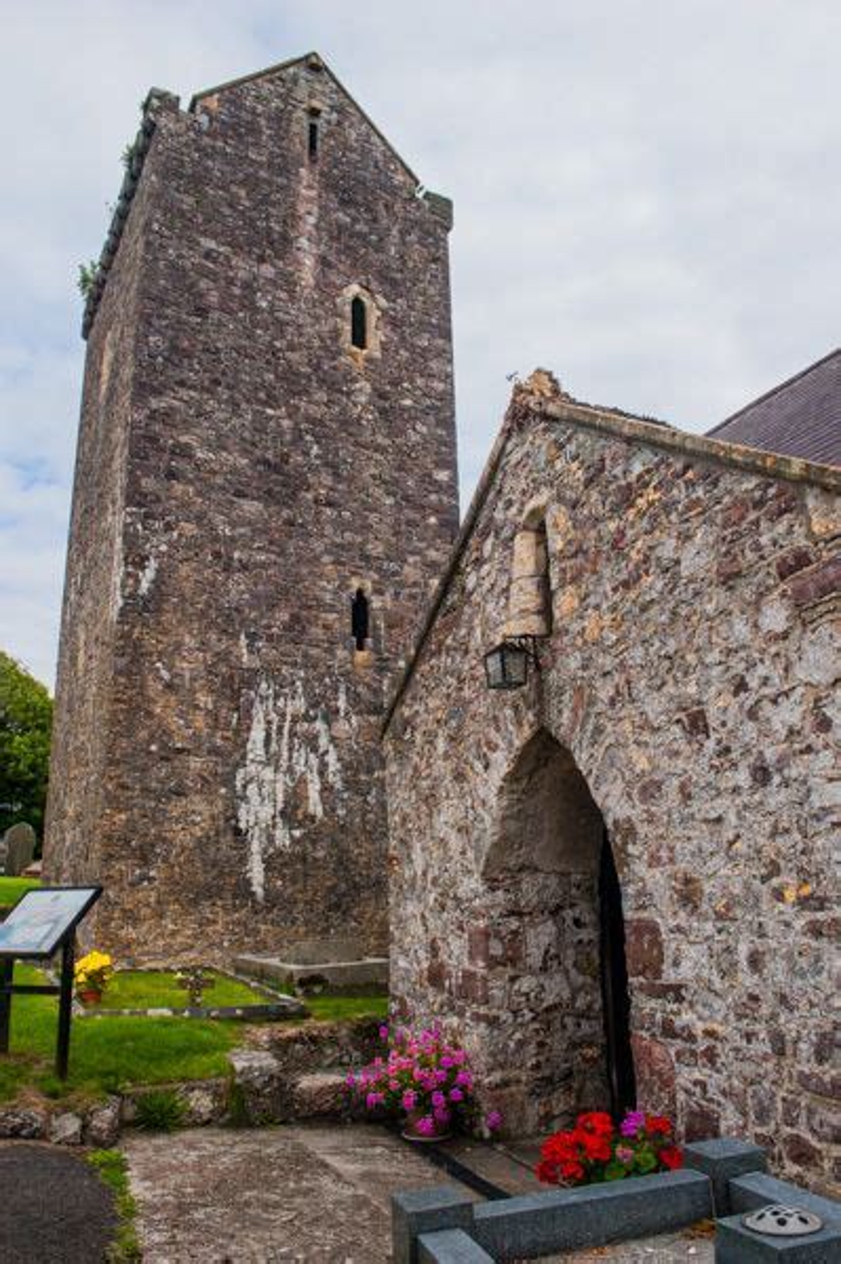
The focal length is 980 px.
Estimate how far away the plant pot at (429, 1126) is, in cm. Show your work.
Edge pixels: (401, 1129), (451, 1132)
True size: about 33.4 cm
Apparent size = sqrt((451 - 401)^2 + (1132 - 1129)^2) = 50 px
Distance from the camera = focal length * true size / apparent size = 980 * 33.4 / 50 = 654.6 cm
